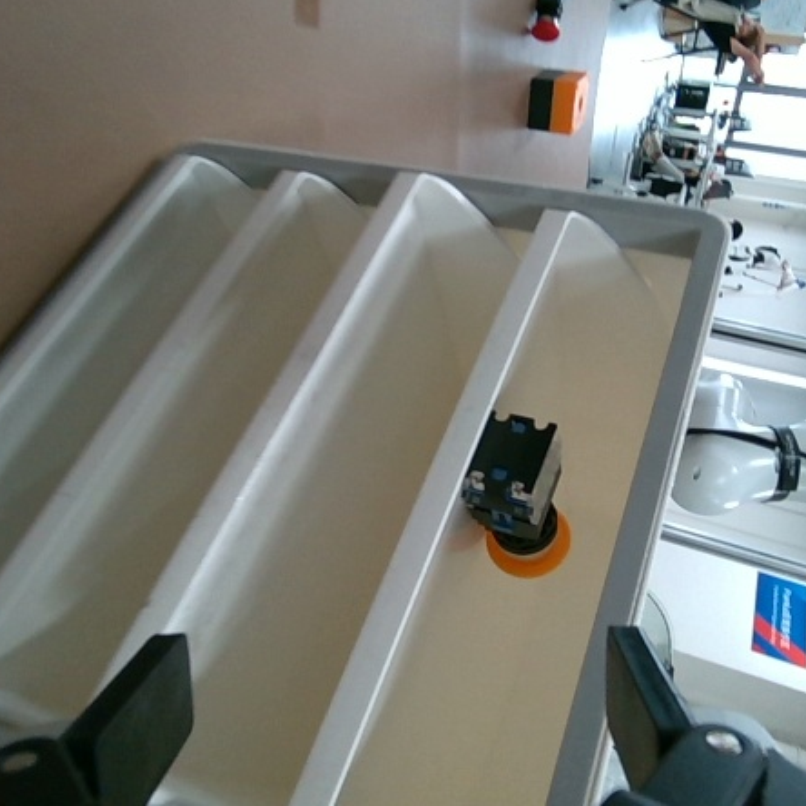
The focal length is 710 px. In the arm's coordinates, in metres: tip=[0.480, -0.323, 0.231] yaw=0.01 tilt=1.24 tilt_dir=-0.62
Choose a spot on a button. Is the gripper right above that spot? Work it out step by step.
Button: at (516, 498)
Going straight down, the gripper lands: left of the image
Gap right in the image ≈ 0.086 m
Gap up in the image ≈ -0.038 m
Image right, in the arm's axes = (cos(yaw), sin(yaw)) = (cos(0.01), sin(0.01)) = (1.000, 0.010)
Image up, in the arm's axes = (-sin(yaw), cos(yaw)) = (-0.010, 1.000)
Move = gap right × image right + gap up × image up = 0.086 × (1.000, 0.010) + (-0.038) × (-0.010, 1.000) = (0.086, -0.037) m
Goal = tip + move = (0.480, -0.323) + (0.086, -0.037) = (0.566, -0.360) m
Length of the move = √(0.086² + (-0.037)²) = 0.094 m
Lined up (within 0.02 m)? 0.094 ≥ 0.02, so no
